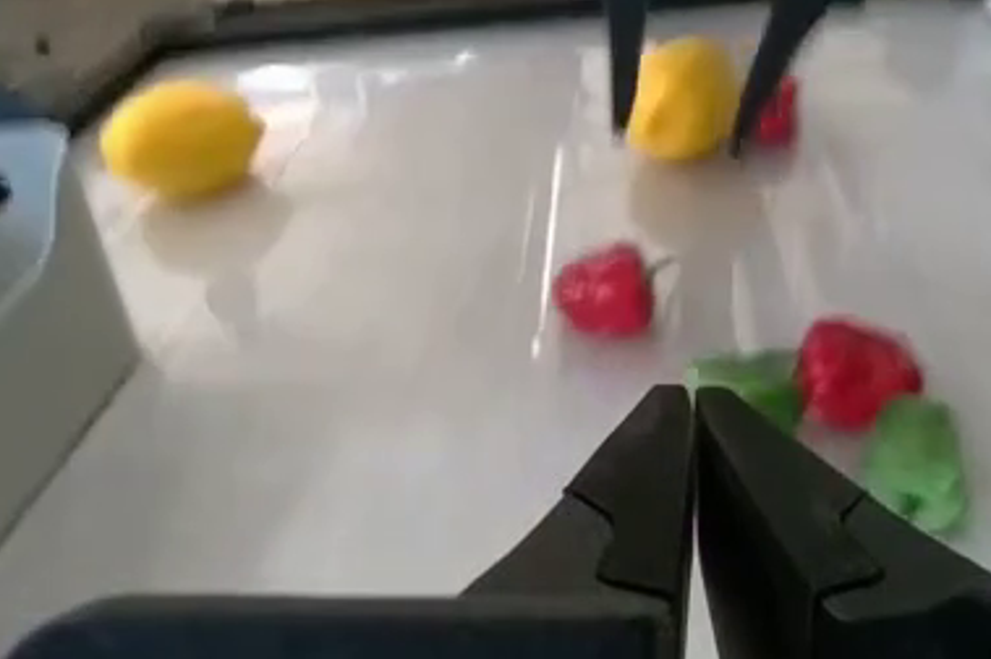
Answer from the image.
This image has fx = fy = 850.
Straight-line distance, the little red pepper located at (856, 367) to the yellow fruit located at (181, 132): 12 inches.
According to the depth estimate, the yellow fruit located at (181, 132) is 15 inches from the camera.
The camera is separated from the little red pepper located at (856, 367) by 9 inches.
